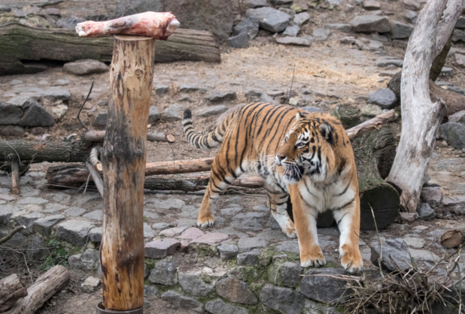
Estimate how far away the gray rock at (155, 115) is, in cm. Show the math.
Edge pixels: (153, 105), (153, 123)
Actual span ≈ 30.6 cm
Span in the image = 123 - 105 = 18 px
Focal length ≈ 880 px
Distance from the camera = focal length * actual span / span in the image = 880 * 30.6 / 18 = 1496.0 cm
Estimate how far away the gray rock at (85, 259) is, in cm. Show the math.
Edge pixels: (68, 259), (99, 260)
Actual span ≈ 34.7 cm
Span in the image = sqrt((99 - 68)^2 + (260 - 259)^2) = 31 px
Distance from the camera = focal length * actual span / span in the image = 880 * 34.7 / 31 = 985.0 cm
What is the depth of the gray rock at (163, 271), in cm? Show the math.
Edge pixels: (148, 278), (177, 278)
Actual span ≈ 29.1 cm
Span in the image = 177 - 148 = 29 px
Distance from the camera = focal length * actual span / span in the image = 880 * 29.1 / 29 = 883.0 cm
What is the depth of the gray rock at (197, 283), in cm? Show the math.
Edge pixels: (178, 282), (215, 282)
Actual span ≈ 35.0 cm
Span in the image = 215 - 178 = 37 px
Distance from the camera = focal length * actual span / span in the image = 880 * 35.0 / 37 = 832.4 cm
